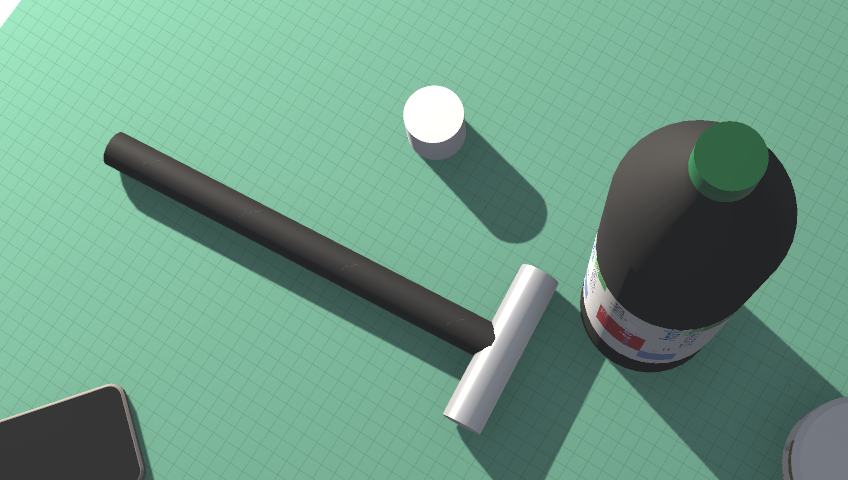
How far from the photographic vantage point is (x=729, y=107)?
825 mm

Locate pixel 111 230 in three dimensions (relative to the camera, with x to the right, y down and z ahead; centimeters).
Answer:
(-21.4, -0.7, 83.3)

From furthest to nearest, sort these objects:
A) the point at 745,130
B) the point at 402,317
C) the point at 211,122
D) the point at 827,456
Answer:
the point at 211,122 → the point at 402,317 → the point at 827,456 → the point at 745,130

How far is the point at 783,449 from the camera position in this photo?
0.763 m

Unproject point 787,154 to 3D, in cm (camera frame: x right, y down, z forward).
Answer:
(24.3, -5.7, 81.4)

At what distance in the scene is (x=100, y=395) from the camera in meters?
0.797

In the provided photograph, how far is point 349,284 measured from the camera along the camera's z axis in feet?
2.595

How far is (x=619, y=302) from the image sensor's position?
63.9 centimetres

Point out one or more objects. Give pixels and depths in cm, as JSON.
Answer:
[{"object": "cylinder", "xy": [435, 122], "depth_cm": 79.9}, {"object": "bottle", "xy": [684, 241], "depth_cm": 53.5}]

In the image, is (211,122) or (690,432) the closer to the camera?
(690,432)

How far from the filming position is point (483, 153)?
2.719ft

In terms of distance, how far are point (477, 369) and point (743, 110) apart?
25.5 centimetres

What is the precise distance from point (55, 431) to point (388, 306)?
23.2 centimetres

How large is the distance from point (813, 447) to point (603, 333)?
0.470ft

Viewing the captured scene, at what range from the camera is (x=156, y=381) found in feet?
2.642

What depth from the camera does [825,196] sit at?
805 mm

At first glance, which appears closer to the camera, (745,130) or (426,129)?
(745,130)

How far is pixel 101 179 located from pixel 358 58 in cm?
19.7
